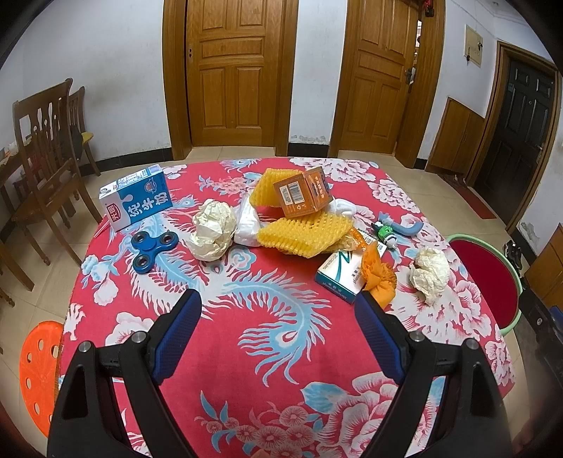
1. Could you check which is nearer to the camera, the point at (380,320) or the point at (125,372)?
the point at (125,372)
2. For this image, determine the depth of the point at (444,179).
about 72.1 in
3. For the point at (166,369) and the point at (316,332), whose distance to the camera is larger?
the point at (316,332)
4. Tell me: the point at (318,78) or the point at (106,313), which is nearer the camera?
the point at (106,313)
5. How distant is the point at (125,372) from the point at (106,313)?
about 7.8 in
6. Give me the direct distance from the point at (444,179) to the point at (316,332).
about 100.0 in
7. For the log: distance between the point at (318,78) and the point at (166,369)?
about 69.5 in
